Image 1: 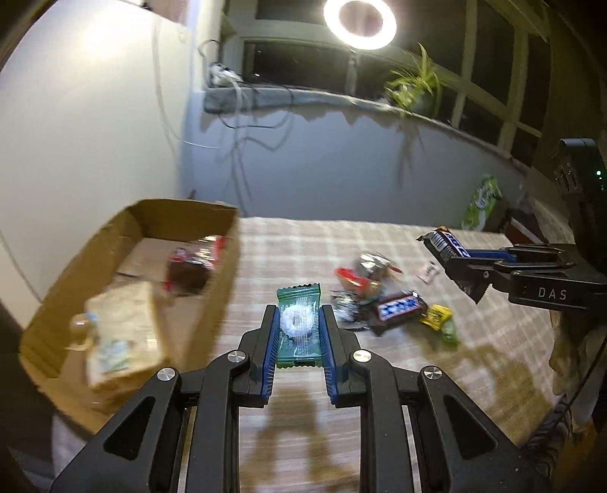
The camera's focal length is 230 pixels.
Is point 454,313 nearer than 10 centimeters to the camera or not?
no
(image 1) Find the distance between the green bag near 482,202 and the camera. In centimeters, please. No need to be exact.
77 centimeters
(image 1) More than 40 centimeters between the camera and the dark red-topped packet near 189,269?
no
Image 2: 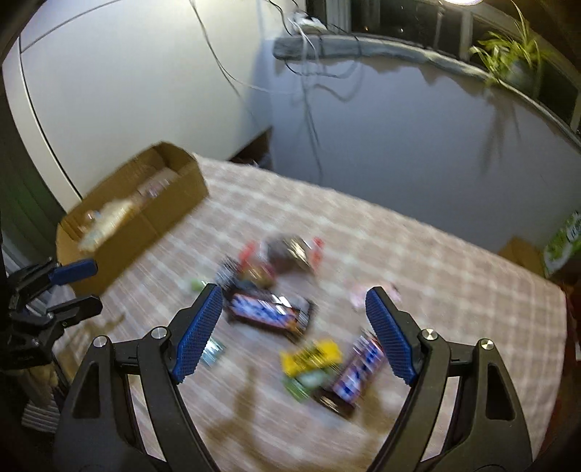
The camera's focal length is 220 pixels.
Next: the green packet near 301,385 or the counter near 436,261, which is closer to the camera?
the green packet
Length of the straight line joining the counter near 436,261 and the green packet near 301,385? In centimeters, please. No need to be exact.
20 centimeters
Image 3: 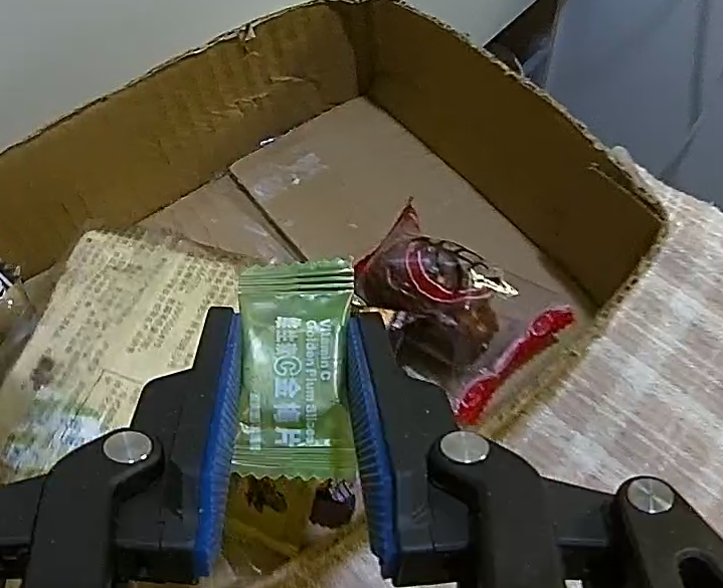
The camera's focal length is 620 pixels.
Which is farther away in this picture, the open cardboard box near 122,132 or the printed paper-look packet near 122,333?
the open cardboard box
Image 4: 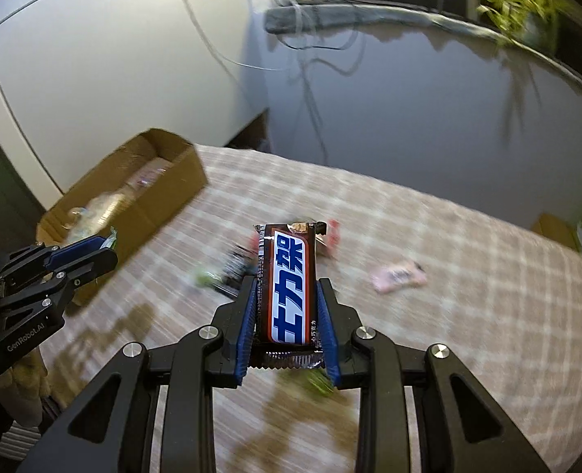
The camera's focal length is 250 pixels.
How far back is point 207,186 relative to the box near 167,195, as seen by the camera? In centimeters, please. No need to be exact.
5 centimeters
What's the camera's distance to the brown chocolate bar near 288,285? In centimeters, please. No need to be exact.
11 centimeters
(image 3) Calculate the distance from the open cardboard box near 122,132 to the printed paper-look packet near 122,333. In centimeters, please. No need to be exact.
9 centimeters
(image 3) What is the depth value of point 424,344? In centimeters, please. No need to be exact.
20 centimeters
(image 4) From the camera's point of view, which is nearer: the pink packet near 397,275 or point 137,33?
the pink packet near 397,275
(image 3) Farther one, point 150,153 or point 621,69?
point 621,69
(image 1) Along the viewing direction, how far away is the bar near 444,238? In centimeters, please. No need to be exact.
17 centimeters
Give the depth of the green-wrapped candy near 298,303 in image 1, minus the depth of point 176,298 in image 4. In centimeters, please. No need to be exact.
-10 centimeters
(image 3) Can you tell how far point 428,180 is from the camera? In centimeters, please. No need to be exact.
26 centimeters
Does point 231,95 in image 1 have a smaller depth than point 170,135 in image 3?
no
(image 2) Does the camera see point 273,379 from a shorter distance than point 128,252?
yes
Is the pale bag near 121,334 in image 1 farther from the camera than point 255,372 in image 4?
no
